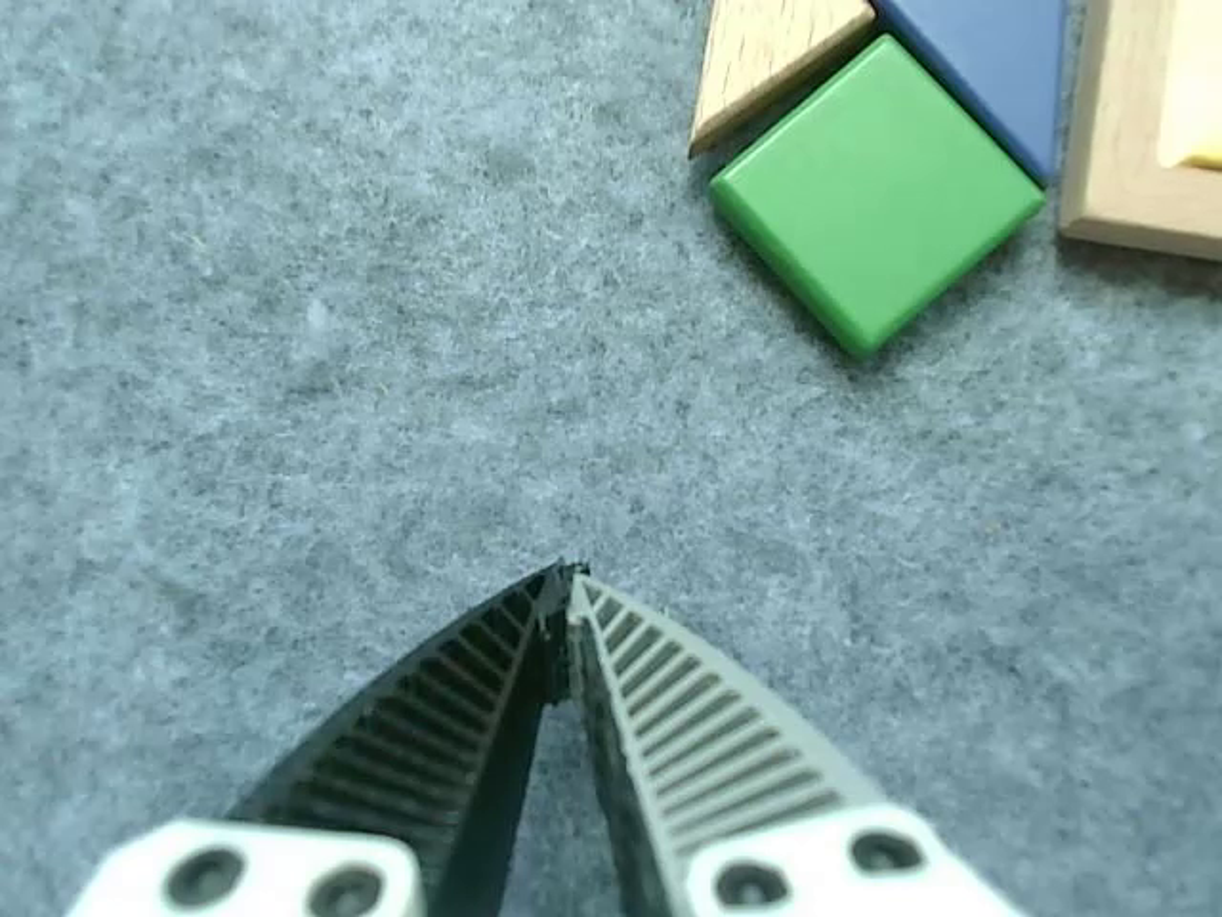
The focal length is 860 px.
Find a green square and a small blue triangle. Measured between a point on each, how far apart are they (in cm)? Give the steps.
Green square: at (871, 199), depth: about 12.7 cm
Small blue triangle: at (990, 48), depth: about 12.8 cm
Gap in the image plane: about 2.9 cm
Depth gap = 12.8 - 12.7 = 0.1 cm
Distance = sqrt(gap in the image plane^2 + depth gap^2) = sqrt(2.9^2 + 0.1^2) = 2.9 cm
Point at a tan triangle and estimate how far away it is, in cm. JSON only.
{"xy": [766, 42], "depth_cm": 12.9}
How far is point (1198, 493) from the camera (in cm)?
13.0
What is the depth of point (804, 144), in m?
0.128
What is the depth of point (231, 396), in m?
0.139
